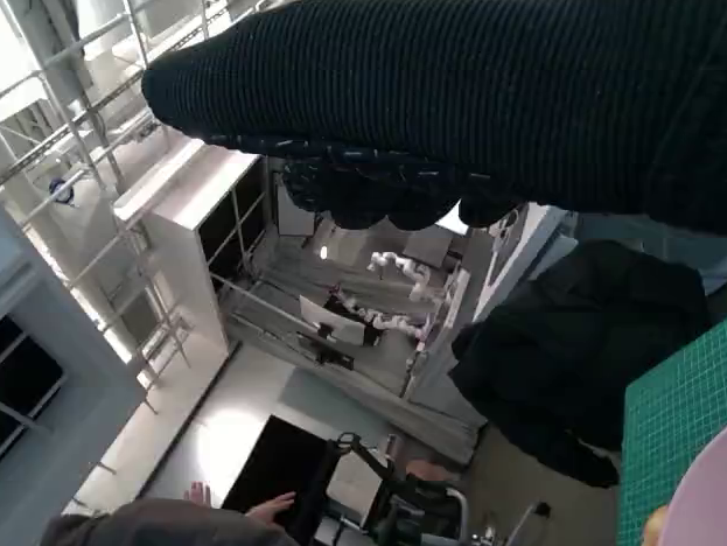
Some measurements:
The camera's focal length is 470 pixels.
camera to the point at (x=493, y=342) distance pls 1340 mm
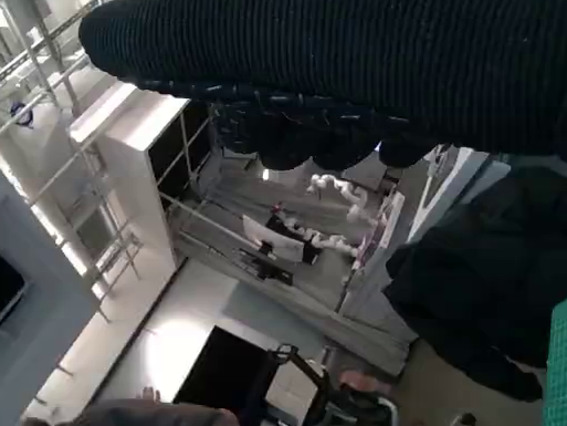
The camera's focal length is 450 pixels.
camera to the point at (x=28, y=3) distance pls 2306 mm
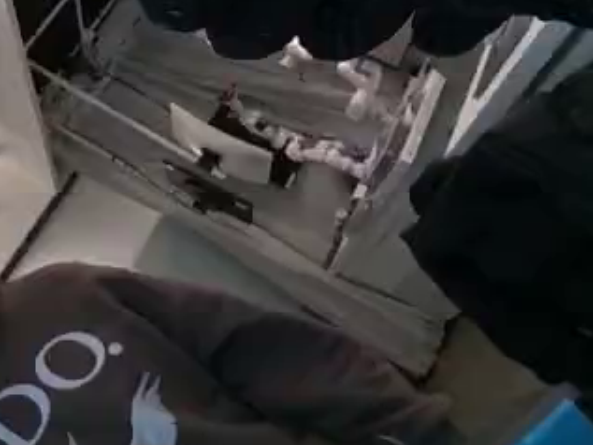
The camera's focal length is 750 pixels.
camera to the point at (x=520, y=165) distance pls 1278 mm
